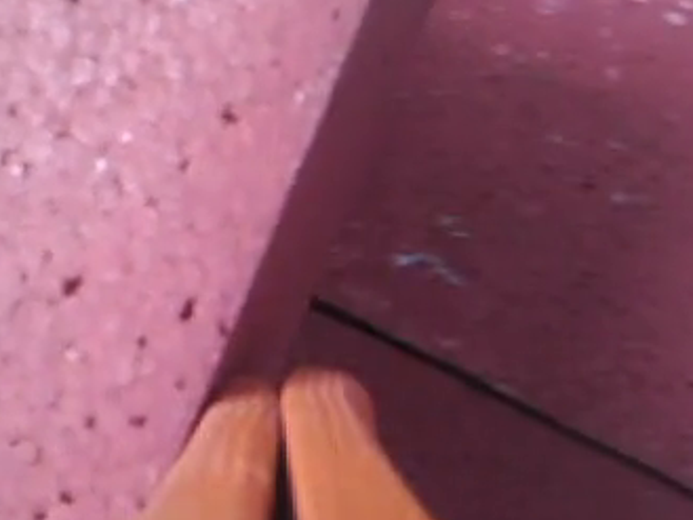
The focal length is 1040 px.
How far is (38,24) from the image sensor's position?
0.358 ft

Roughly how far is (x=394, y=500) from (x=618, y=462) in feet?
0.35

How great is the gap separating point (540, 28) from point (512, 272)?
44 millimetres

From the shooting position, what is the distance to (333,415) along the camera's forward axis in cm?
10.4

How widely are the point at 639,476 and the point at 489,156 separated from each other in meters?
0.06

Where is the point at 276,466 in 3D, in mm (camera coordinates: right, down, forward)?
(-6, 19, 97)

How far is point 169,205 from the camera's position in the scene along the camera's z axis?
10.9 centimetres

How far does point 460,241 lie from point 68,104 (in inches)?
3.76

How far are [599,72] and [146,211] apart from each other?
0.10m

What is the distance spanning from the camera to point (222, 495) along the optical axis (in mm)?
89

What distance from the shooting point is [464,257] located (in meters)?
0.19

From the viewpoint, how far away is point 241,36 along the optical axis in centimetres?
10.7

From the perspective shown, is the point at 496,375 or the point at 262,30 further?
the point at 496,375

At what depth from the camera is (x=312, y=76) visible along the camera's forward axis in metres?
0.11

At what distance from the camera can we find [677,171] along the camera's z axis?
0.18 metres

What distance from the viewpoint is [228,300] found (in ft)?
0.36

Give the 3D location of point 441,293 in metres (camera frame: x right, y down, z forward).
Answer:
(0.017, 0.006, 0.190)

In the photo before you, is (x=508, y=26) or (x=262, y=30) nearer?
(x=262, y=30)

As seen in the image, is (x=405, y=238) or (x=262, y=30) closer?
(x=262, y=30)

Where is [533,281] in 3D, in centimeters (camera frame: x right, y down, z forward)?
(3.3, 0.4, 18.8)
